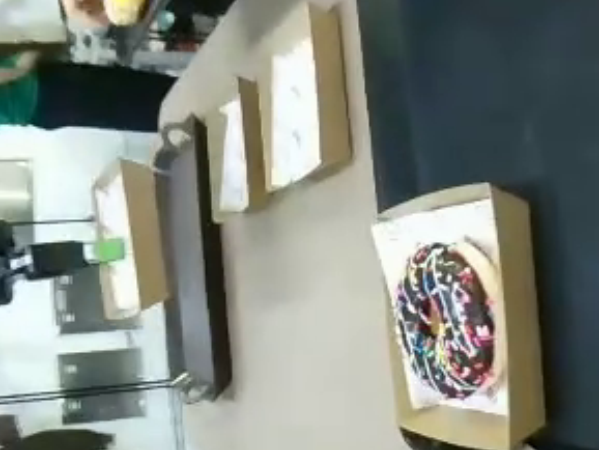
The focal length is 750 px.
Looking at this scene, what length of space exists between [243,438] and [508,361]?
604 millimetres

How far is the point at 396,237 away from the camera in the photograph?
1.580 ft

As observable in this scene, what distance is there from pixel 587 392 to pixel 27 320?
432.6 cm

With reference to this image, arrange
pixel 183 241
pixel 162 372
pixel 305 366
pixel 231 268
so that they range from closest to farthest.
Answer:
pixel 305 366, pixel 231 268, pixel 183 241, pixel 162 372

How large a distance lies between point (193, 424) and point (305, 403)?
1.571 feet

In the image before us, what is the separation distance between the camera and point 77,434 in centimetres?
427.9

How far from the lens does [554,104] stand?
38.6cm

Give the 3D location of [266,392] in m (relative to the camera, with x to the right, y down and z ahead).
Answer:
(-0.038, 0.191, 0.840)

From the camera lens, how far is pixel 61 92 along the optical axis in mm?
2896

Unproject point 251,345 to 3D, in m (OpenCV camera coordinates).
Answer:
(-0.056, 0.141, 0.875)

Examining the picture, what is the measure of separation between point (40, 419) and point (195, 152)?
3747 millimetres

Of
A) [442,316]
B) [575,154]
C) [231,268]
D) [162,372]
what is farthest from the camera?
[162,372]

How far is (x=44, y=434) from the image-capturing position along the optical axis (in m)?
4.214

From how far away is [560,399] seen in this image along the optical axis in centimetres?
38.5

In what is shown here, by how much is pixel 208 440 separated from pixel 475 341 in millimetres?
770

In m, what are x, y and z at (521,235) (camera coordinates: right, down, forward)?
(0.121, 0.005, 0.397)

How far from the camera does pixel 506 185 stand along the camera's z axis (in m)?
0.427

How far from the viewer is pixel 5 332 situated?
4219mm

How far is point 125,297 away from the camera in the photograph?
27.99 inches

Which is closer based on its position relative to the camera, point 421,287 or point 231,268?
point 421,287

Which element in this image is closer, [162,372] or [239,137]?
[239,137]

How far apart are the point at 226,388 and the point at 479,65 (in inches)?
25.52

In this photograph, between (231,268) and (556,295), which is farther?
(231,268)
